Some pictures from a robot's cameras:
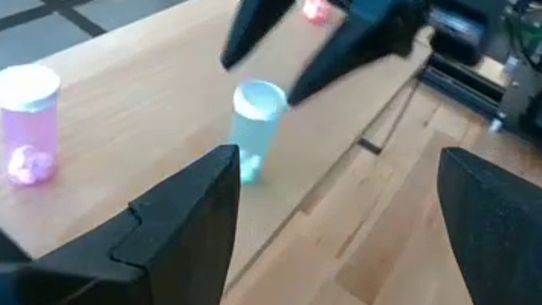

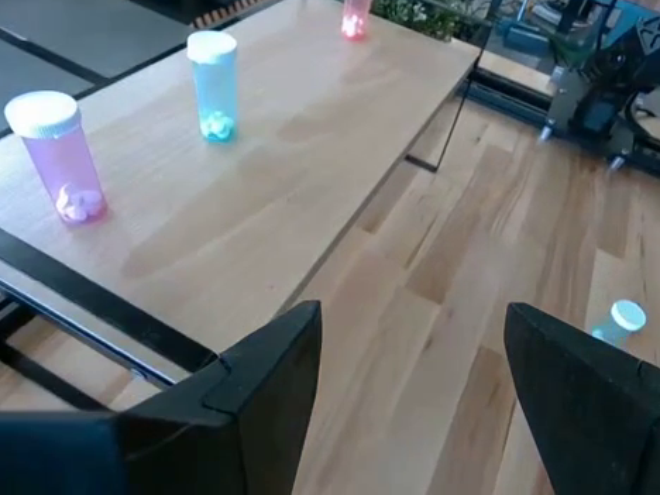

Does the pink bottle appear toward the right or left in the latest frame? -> left
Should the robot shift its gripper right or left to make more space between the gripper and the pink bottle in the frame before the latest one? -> right
